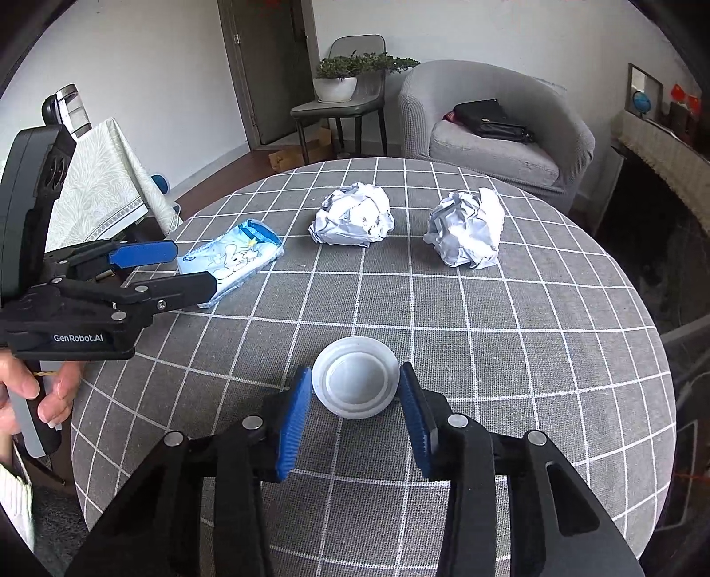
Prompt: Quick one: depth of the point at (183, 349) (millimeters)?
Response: 149 mm

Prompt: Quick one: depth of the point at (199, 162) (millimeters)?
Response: 1674 mm

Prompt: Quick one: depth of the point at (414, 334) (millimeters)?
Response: 144 mm

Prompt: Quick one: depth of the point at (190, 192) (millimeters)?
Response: 1660 mm

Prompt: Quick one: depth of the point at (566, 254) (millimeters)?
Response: 173 mm

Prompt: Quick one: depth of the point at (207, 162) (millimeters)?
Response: 1732 mm

